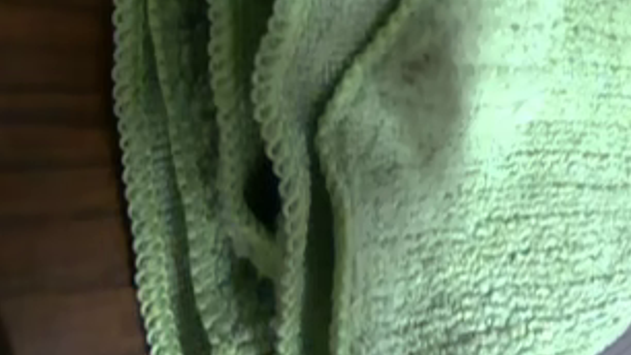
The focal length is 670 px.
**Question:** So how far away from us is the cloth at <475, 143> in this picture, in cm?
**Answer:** ~11.8cm

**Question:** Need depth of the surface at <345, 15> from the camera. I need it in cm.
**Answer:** ~8.9cm

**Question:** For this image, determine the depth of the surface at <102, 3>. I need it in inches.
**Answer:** ~4.2in

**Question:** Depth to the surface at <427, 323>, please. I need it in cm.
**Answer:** ~12.0cm

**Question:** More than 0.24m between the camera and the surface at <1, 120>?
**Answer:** Nope

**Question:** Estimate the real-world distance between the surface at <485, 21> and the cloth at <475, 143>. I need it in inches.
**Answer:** ~0.9in

